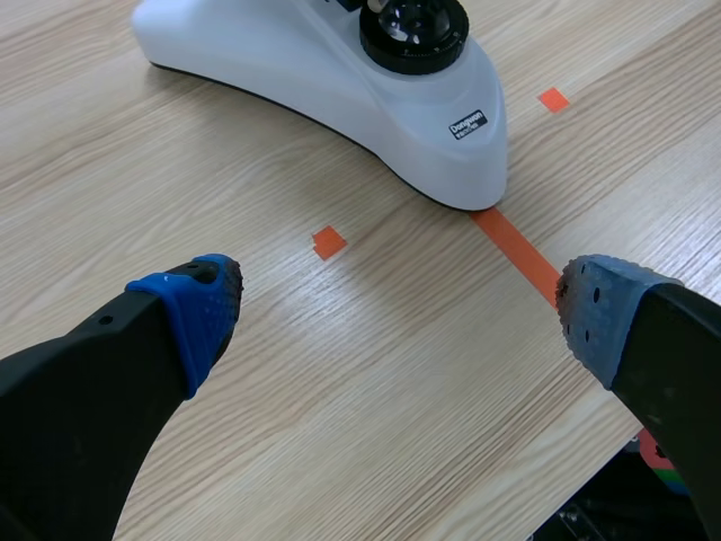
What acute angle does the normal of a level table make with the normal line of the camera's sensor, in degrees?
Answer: 23
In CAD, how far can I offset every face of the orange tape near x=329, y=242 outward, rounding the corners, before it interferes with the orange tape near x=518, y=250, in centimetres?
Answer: 8.9
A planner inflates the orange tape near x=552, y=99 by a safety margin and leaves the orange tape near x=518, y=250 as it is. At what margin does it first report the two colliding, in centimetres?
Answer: 10.5
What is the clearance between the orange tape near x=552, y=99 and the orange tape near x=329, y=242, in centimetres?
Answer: 19.6
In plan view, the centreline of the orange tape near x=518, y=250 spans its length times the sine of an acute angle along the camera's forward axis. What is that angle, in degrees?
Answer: 54
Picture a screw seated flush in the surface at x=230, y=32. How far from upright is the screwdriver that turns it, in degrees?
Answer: 35
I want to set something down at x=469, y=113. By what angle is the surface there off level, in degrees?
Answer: 22
